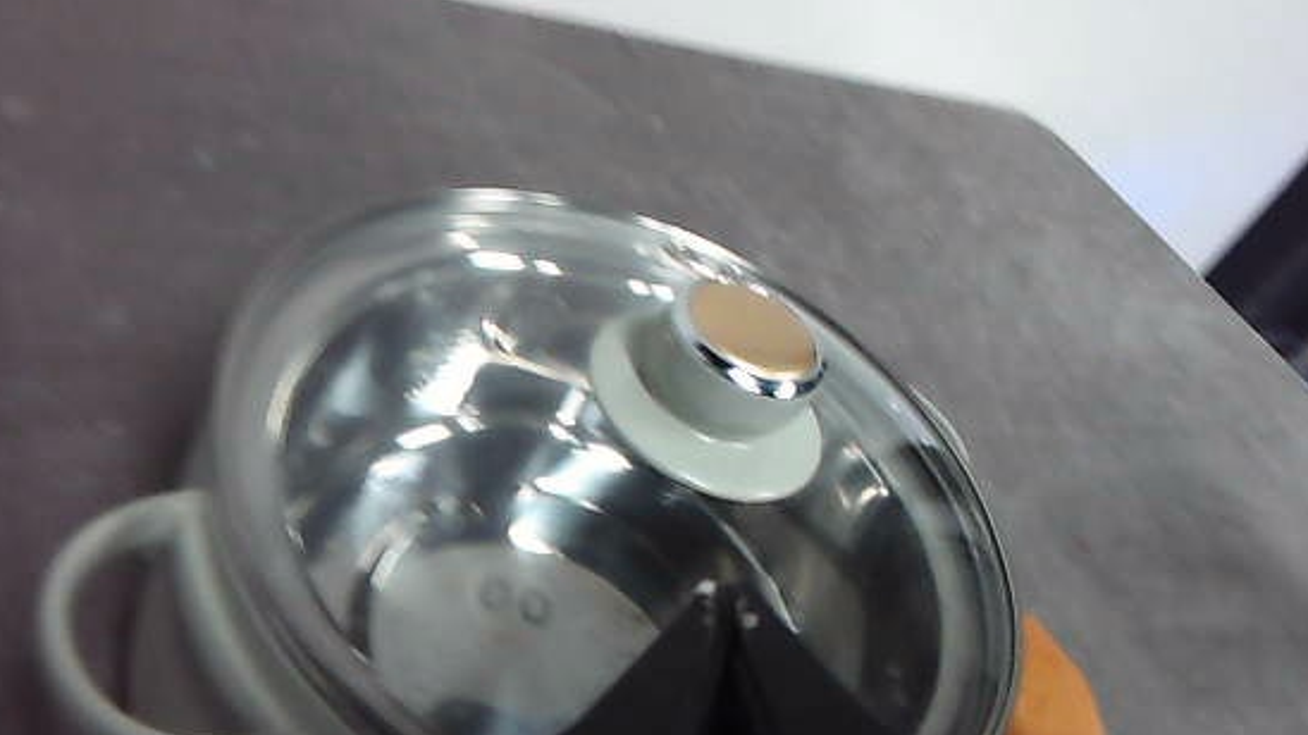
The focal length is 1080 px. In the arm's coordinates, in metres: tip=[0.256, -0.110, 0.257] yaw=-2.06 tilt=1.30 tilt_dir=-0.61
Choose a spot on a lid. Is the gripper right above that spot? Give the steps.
Lid: at (473, 428)
Spot straight below the gripper: below the picture
Offset right in the picture ≈ -0.026 m
Offset up in the picture ≈ 0.214 m
Picture right, in the arm's axes = (cos(yaw), sin(yaw)) = (cos(-2.06), sin(-2.06)) = (-0.470, -0.883)
Picture up, in the arm's axes = (-sin(yaw), cos(yaw)) = (0.883, -0.470)
Move = offset right * picture right + offset up * picture up = -0.026 * (-0.470, -0.883) + 0.214 * (0.883, -0.470) = (0.201, -0.078) m
New position = tip + move = (0.256, -0.110) + (0.201, -0.078) = (0.457, -0.188) m
Length of the move = sqrt(0.201^2 + (-0.078)^2) = 0.216 m
Lined up (within 0.02 m)? 0.216 >= 0.02, so no
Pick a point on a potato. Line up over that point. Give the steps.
Potato: at (1049, 714)
Spot straight below the gripper: below the picture
Offset right in the picture ≈ 0.248 m
Offset up in the picture ≈ 0.205 m
Picture right, in the arm's axes = (cos(yaw), sin(yaw)) = (cos(-2.06), sin(-2.06)) = (-0.470, -0.883)
Picture up, in the arm's axes = (-sin(yaw), cos(yaw)) = (0.883, -0.470)
Move = offset right * picture right + offset up * picture up = 0.248 * (-0.470, -0.883) + 0.205 * (0.883, -0.470) = (0.064, -0.315) m
New position = tip + move = (0.256, -0.110) + (0.064, -0.315) = (0.320, -0.425) m
Length of the move = sqrt(0.064^2 + (-0.315)^2) = 0.321 m
Lined up to begin with (within 0.02 m)? 0.321 >= 0.02, so no
